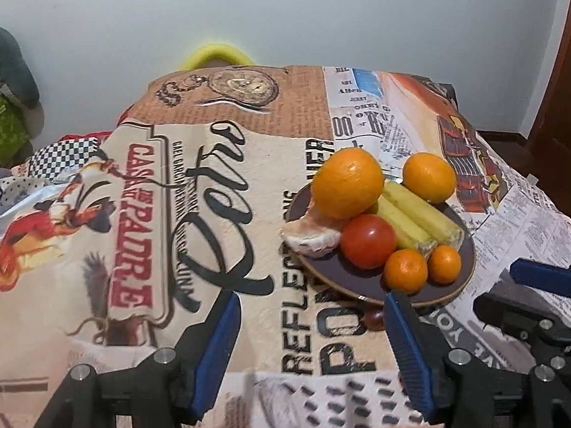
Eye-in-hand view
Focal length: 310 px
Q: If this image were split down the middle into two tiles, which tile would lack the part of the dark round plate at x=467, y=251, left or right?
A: left
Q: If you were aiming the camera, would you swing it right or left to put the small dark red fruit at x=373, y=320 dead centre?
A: right
